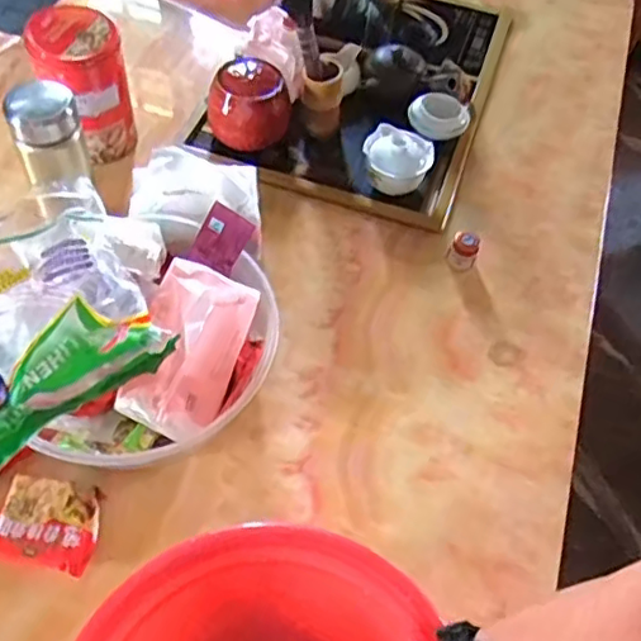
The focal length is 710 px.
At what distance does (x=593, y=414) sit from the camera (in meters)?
1.652

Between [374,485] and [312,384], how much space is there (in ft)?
0.431

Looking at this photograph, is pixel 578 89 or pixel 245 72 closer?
pixel 245 72

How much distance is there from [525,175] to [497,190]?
2.55 inches

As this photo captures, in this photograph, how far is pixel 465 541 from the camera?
702 mm

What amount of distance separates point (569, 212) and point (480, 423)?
0.424 m

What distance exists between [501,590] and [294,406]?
0.903 ft

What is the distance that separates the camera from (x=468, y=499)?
728 mm

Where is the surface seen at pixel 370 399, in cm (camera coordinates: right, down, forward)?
(5.5, 8.8, 78.6)

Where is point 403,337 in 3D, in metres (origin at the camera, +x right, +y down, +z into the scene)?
(0.099, 0.020, 0.848)

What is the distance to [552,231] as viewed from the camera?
101.4 cm

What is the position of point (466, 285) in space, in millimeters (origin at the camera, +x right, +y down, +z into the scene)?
(187, -45, 906)

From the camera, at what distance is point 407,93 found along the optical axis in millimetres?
1153

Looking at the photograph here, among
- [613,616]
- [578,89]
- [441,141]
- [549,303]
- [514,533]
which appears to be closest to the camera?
[613,616]

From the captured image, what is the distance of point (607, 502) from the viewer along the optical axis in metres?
1.499

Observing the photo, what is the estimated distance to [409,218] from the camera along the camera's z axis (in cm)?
97.8

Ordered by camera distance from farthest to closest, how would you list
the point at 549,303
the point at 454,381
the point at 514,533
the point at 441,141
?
the point at 441,141
the point at 549,303
the point at 454,381
the point at 514,533

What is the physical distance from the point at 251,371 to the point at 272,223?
282 millimetres

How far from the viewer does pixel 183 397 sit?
68.1 centimetres

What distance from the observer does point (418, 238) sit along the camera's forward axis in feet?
3.177

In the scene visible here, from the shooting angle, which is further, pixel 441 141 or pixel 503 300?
pixel 441 141

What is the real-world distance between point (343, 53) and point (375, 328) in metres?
0.551

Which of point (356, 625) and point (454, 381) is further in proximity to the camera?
point (454, 381)
